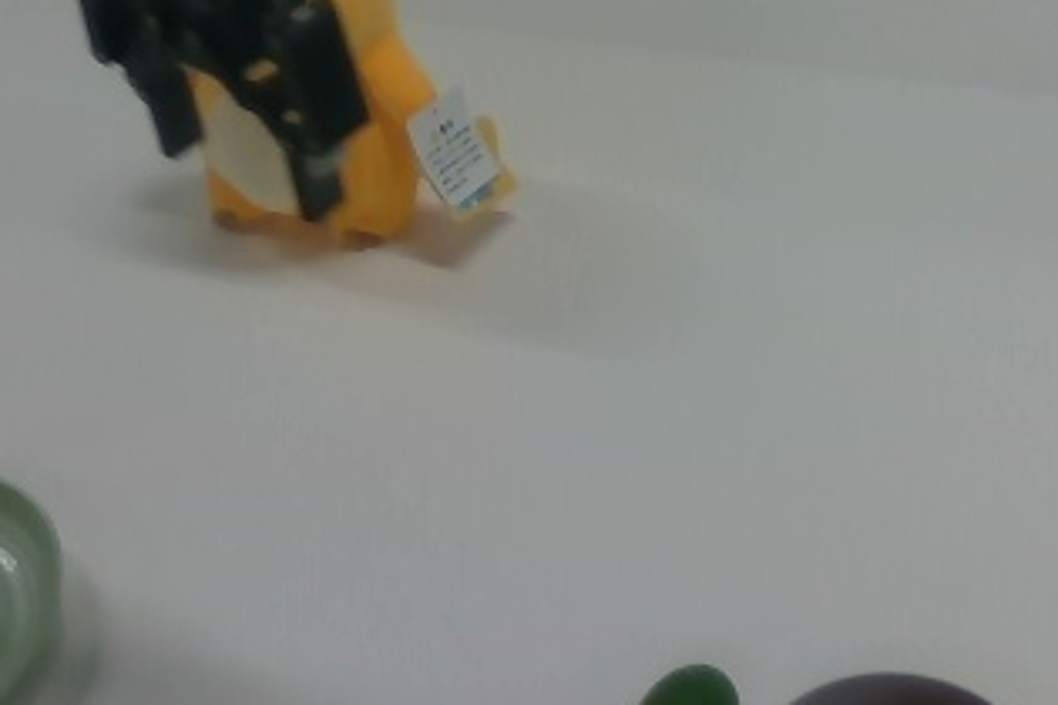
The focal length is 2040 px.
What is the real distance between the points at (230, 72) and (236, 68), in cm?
0.3
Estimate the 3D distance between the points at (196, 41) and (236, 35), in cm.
1.8
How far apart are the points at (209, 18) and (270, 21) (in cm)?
3.1
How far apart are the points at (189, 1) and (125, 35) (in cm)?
8.6
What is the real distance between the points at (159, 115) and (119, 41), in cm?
3.6
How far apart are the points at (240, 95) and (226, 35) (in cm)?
2.5
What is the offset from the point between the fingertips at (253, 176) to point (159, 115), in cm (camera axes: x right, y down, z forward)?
-4.2, -2.6, 1.0
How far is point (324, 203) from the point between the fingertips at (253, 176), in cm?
5.6
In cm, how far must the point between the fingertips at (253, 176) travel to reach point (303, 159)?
5.9
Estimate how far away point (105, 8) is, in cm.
86.4
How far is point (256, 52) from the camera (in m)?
0.811
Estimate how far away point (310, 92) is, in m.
0.780
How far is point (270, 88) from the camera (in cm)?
80.7
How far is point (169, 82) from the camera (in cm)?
88.1
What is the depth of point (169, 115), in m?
0.887
